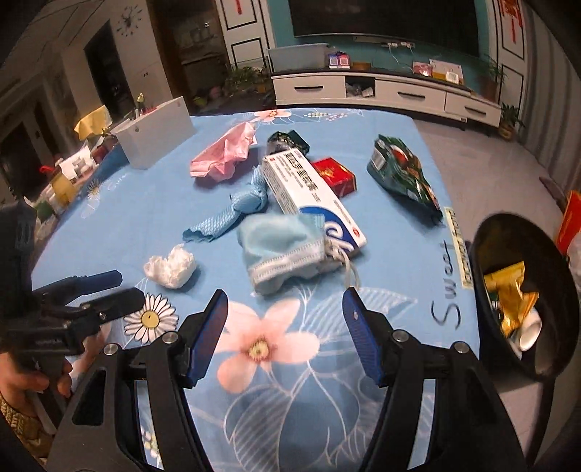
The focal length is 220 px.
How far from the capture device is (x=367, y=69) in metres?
1.307

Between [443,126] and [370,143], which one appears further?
[443,126]

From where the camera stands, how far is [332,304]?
0.568 ft

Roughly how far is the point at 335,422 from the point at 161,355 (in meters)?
0.124

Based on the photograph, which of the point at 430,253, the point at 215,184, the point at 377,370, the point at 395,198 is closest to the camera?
the point at 377,370

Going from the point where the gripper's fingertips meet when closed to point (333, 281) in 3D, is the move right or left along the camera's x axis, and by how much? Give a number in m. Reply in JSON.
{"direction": "right", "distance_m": 0.038}

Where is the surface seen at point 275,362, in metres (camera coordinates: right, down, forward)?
(-0.009, 0.094, 0.148)

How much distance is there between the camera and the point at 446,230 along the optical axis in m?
0.200

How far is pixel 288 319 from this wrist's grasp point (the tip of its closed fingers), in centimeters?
5.1

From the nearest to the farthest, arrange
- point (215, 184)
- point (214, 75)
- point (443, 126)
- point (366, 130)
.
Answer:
point (215, 184) → point (366, 130) → point (443, 126) → point (214, 75)

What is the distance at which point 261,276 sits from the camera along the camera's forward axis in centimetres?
16.3

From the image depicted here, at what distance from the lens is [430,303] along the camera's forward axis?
0.155m

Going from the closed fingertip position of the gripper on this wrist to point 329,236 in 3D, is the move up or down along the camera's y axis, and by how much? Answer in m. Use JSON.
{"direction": "up", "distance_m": 0.036}

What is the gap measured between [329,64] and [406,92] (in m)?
0.656

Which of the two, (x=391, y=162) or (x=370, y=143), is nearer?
(x=391, y=162)

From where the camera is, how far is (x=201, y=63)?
247.7 centimetres

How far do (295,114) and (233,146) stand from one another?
0.878 ft

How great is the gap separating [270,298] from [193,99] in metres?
3.284

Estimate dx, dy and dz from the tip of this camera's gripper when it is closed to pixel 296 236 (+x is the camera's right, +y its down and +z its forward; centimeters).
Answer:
(0.6, -3.6, 3.8)

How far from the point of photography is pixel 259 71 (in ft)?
5.287

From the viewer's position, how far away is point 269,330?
0.166m

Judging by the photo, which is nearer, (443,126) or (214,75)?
(443,126)

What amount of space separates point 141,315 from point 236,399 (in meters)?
0.134

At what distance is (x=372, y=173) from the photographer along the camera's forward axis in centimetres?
27.5

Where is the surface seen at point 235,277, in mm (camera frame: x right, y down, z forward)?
(-49, 39, 206)

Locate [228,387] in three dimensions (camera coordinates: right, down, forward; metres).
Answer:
(-0.045, 0.114, 0.137)

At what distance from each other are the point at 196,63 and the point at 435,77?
10.219 ft
